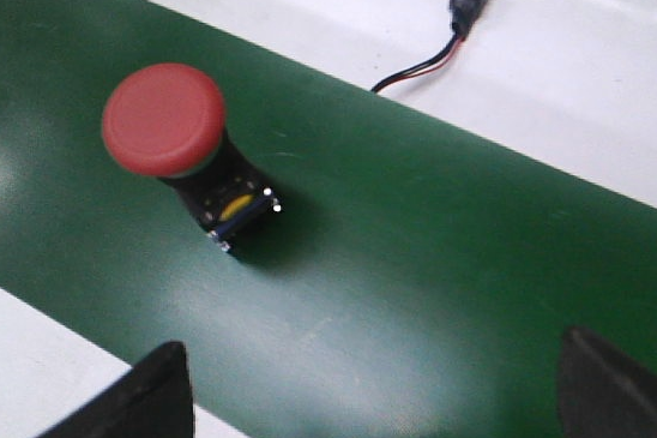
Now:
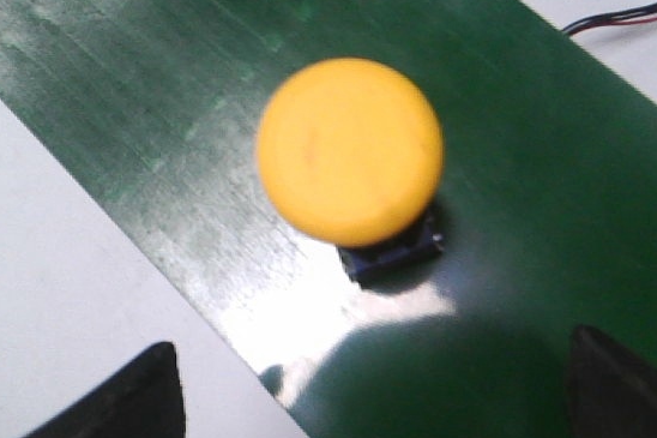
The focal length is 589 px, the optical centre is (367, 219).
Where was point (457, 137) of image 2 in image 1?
[298, 174]
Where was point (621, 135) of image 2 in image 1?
[411, 142]
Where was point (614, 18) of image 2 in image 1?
[407, 73]
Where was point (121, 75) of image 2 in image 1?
[27, 198]
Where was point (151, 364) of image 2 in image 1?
on the gripper
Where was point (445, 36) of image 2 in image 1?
[272, 108]
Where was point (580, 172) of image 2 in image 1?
[391, 174]
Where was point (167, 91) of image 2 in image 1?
[67, 201]
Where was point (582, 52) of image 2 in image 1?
[370, 94]
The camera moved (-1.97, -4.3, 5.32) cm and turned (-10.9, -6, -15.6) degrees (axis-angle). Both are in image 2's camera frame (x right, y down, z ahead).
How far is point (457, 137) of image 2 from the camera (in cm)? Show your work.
Match in image 1: (298, 174)
Lens distortion: small
Without the rotation = (298, 174) rotated by (10.9, 6, 15.6) degrees = (389, 51)
Shift in y = 51 - 137 = -86 px
Pixels from centre = 51 - 219 = -168 px
Depth = (focal length * move down - pixels from centre * move ahead) / shift = (589 * (-4.3) - (-168) * 5.32) / (-86) = (-2532.7 - (-893.76)) / (-86) = -1638.94 / (-86) = 19.1 cm
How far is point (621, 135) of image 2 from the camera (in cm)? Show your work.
Match in image 1: (411, 142)
Lens distortion: small
Without the rotation = (411, 142) rotated by (10.9, 6, 15.6) degrees = (513, 47)
Shift in x = 513 - 621 = -108 px
Pixels from centre = 513 - 367 = 146 px
Depth = (focal length * move right - pixels from centre * move ahead) / shift = (589 * (-1.97) - 146 * 5.32) / (-108) = (-1160.33 - 776.72) / (-108) = -1937.05 / (-108) = 17.9 cm
